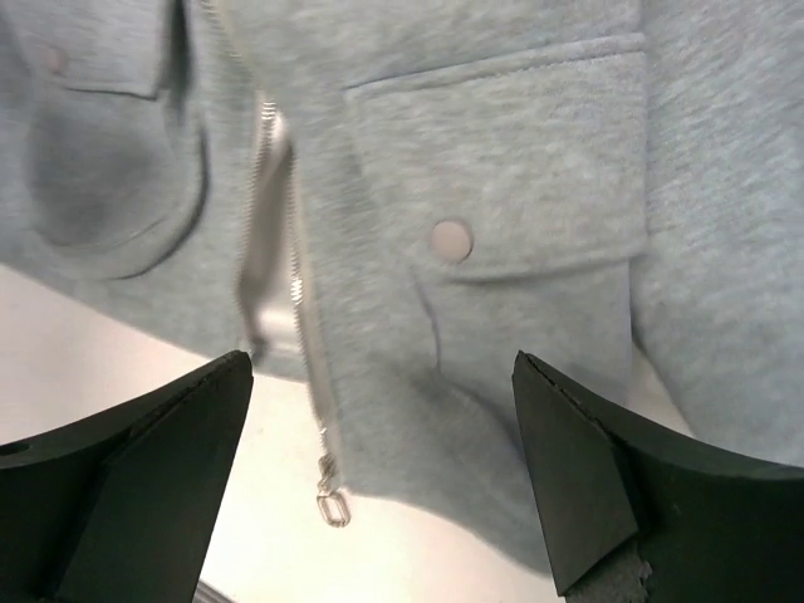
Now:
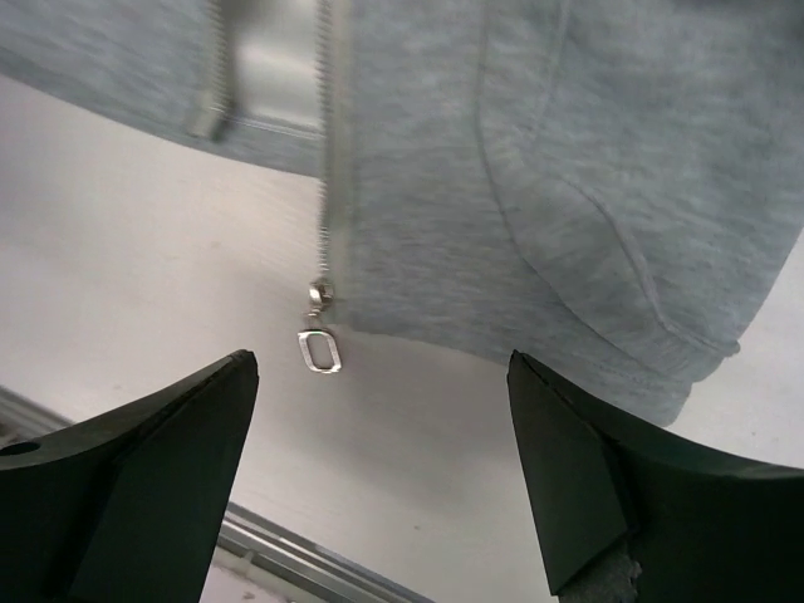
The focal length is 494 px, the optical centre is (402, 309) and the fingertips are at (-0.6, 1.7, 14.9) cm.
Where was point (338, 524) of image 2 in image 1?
out of view
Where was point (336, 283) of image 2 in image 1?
[335, 460]
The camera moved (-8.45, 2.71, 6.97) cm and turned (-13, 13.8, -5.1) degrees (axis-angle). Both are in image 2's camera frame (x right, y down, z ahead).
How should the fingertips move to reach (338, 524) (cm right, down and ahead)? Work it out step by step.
Match in image 1: out of view, so can't triangulate
Depth by eye ≈ 25.5 cm
Right of the camera = (x − centre x) × depth ÷ focal length = (338 − 402) × 25.5 ÷ 494 = -3.3 cm
Down from the camera = (y − centre y) × depth ÷ focal length = (524 − 309) × 25.5 ÷ 494 = 11.1 cm
From the fingertips = (right, down, depth) − fingertips = (-3.3, 11.1, 25.5) − (-0.6, 1.7, 14.9) = (-2.7, 9.4, 10.6) cm
If I closed now, would that point be between the fingertips? no
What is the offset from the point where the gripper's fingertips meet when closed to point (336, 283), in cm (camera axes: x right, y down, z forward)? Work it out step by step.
Match in image 1: (335, 460)
Lens distortion: small
Without the rotation = (335, 460) rotated by (13, -13.8, 5.1) degrees = (204, 337)
Parallax in x = 204 − 336 = -132 px
Pixels from centre = 204 − 402 = -198 px
Depth = (focal length × move right − pixels from centre × move ahead) ÷ parallax = (494 × (-8.45) − (-198) × 6.97) ÷ (-132) = (-4174.3 − (-1380.06)) ÷ (-132) = -2794.24 ÷ (-132) = 21.2 cm
Right of the camera = (x − centre x) × depth ÷ focal length = (336 − 402) × 21.2 ÷ 494 = -2.8 cm
Down from the camera = (y − centre y) × depth ÷ focal length = (283 − 309) × 21.2 ÷ 494 = -1.1 cm
From the fingertips = (right, down, depth) − fingertips = (-2.8, -1.1, 21.2) − (-0.6, 1.7, 14.9) = (-2.2, -2.8, 6.3) cm
If I closed now, would that point be between the fingertips? no
